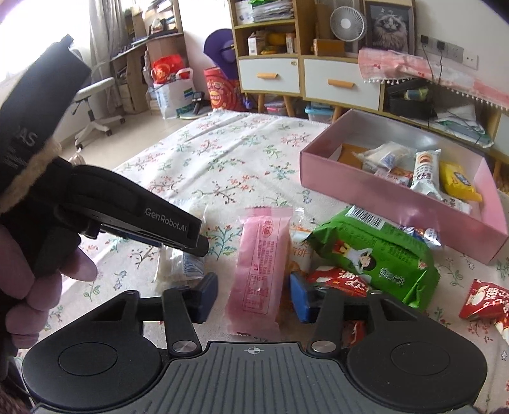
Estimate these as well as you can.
**Would getting the green packet at (375, 254) to the pink box at (365, 194) involve moving it closer to the camera or farther from the camera?
a. closer
b. farther**
b

**To reach where the green packet at (375, 254) sits, must the drawer cabinet at (334, 83) move closer to the camera or farther from the camera?
a. farther
b. closer**
b

**which way does the green packet at (375, 254) need to move to get to the pink packet at (261, 264)? left or right?
a. left
b. right**
a

**In this photo, which way must the pink box at (365, 194) travel vertically to reach the drawer cabinet at (334, 83): up or down?
a. up
b. down**
a

**Is the pink packet at (261, 264) narrower than a width of 0.6 in?
a. No
b. Yes**
a

**Horizontally in the photo, is the path from the pink box at (365, 194) to the pink packet at (261, 264) to the right or to the left?
a. right
b. left**
b

**Imagine the robot picked up the pink packet at (261, 264) and placed it at the pink box at (365, 194). Would it have moved the object closer to the camera or farther from the camera?
a. farther
b. closer**
a

